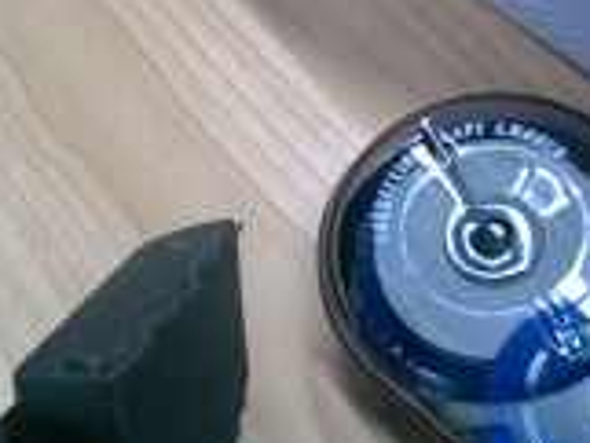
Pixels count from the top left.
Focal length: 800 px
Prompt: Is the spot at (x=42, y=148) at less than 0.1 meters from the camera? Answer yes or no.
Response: No.

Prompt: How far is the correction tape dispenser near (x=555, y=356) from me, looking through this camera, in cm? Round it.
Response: Approximately 10 centimeters.

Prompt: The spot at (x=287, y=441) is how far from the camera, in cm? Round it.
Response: Approximately 12 centimeters.

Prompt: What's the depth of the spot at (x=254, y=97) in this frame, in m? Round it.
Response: Approximately 0.15 meters.

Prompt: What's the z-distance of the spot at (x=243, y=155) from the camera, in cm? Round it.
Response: Approximately 14 centimeters.

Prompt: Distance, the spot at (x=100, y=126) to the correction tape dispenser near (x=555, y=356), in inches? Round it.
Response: Approximately 4 inches.

